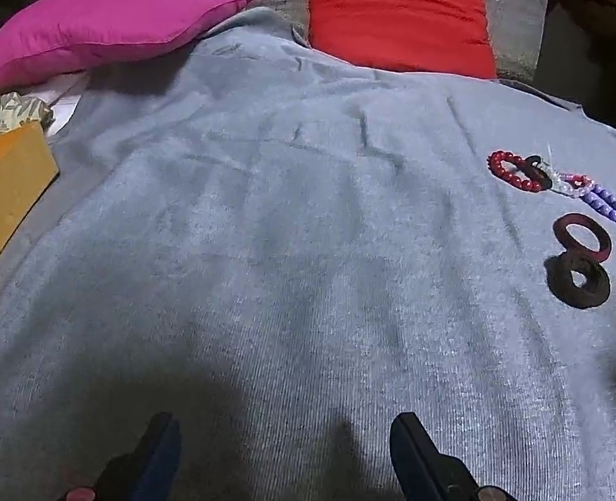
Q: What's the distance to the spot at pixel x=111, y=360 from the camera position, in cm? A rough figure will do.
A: 17 centimeters.
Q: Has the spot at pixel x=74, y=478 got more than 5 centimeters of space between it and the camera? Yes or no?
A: Yes.
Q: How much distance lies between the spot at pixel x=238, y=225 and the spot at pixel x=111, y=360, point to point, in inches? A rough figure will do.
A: 5 inches.
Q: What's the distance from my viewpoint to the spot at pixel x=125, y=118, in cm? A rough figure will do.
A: 45 centimeters.
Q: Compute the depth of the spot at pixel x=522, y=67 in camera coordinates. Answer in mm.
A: 869 millimeters.
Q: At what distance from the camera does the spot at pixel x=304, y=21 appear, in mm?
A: 880 millimeters.
